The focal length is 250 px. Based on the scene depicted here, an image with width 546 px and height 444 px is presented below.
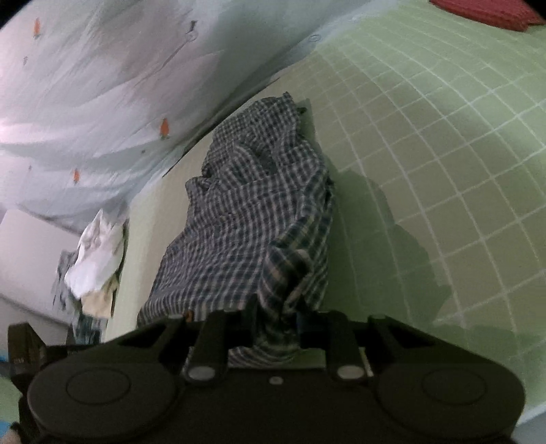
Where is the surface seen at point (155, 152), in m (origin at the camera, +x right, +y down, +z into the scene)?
(-0.360, -0.252, 0.660)

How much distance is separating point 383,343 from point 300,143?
258 millimetres

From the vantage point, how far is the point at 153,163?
705 mm

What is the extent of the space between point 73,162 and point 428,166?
0.941m

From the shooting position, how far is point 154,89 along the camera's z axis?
49.2 centimetres

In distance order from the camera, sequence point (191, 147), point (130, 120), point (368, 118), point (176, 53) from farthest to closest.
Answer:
1. point (191, 147)
2. point (130, 120)
3. point (176, 53)
4. point (368, 118)

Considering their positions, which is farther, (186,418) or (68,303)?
(68,303)

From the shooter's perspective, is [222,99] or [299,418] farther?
[222,99]

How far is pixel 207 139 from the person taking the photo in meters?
0.591

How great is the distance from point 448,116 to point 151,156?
0.738m

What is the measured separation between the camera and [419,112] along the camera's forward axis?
0.729 ft

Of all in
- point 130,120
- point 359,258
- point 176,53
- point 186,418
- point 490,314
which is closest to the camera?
point 186,418

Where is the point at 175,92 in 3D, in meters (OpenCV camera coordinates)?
(-0.248, -0.351, 0.506)

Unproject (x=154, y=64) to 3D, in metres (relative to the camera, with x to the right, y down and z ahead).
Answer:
(-0.289, -0.408, 0.442)

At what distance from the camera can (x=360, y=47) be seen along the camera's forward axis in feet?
1.132

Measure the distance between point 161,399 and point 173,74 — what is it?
0.635 meters

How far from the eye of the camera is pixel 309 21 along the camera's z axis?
40.8 cm

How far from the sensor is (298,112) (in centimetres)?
36.1

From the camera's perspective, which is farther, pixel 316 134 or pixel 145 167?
pixel 145 167

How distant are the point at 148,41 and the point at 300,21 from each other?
346 mm

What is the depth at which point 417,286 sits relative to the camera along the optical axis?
6.66 inches

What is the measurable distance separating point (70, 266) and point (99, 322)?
0.652 feet

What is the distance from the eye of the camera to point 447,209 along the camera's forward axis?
0.173 meters
